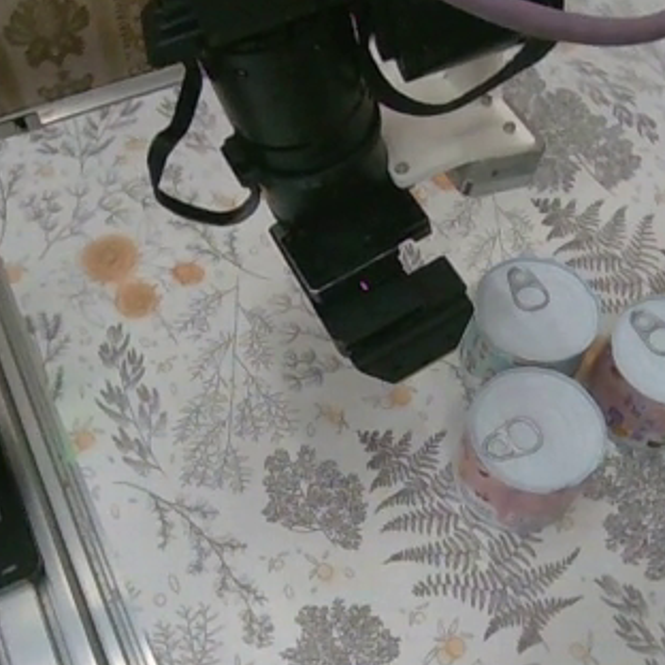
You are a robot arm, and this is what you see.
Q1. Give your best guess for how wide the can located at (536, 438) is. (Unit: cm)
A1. About 7.0 centimetres

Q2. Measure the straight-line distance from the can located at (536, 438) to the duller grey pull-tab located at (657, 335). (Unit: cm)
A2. About 10.4 centimetres

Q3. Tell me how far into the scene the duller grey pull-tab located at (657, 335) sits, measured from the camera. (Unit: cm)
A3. About 48.3 centimetres

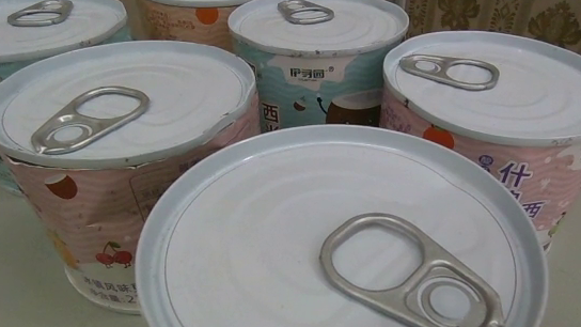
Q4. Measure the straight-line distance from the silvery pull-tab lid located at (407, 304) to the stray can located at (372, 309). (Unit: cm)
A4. About 0.6 centimetres

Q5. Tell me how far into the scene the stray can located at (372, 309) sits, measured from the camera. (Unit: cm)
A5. About 6.8 centimetres

